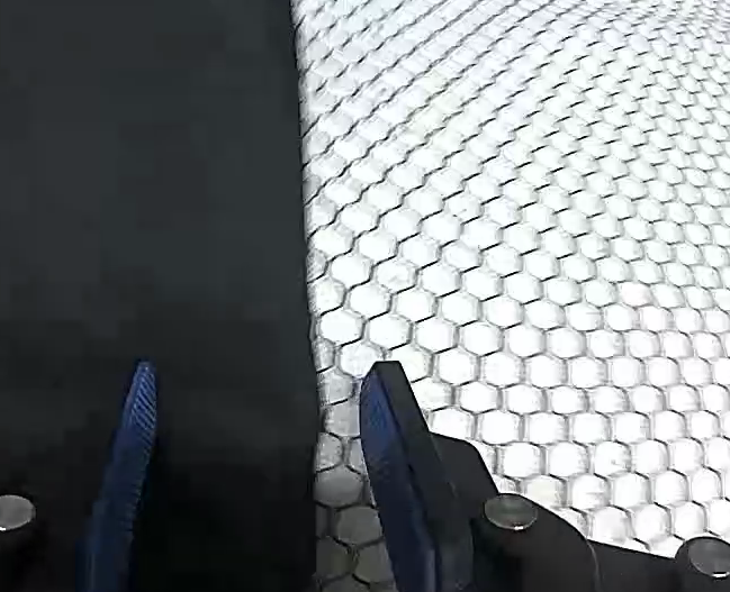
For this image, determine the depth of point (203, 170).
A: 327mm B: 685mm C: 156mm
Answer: C
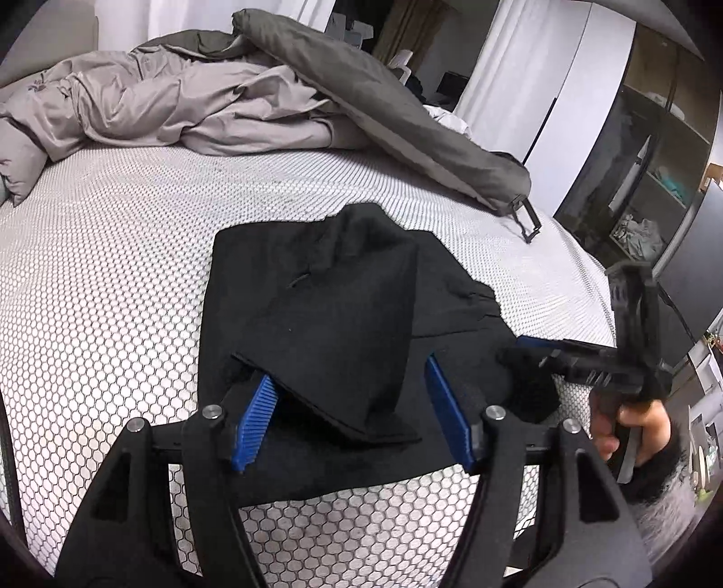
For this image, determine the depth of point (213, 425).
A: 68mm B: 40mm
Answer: A
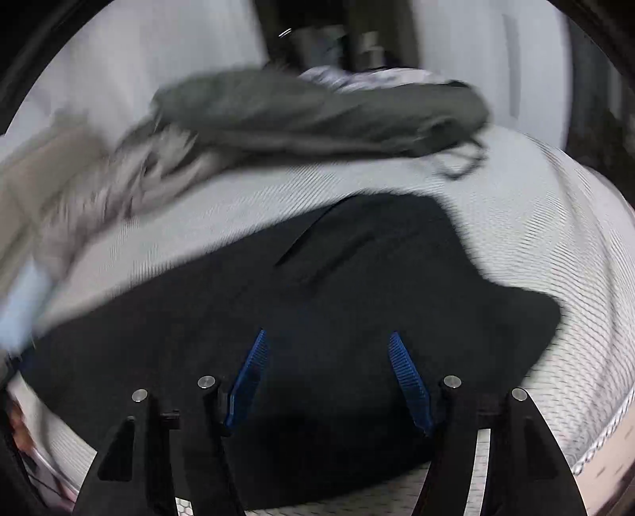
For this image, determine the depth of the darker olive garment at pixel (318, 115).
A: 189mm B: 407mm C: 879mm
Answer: B
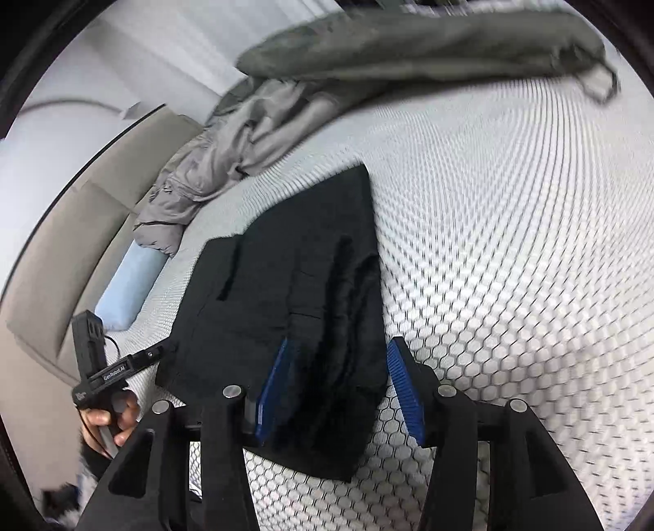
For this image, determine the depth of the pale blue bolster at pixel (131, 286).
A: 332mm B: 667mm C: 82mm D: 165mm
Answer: B
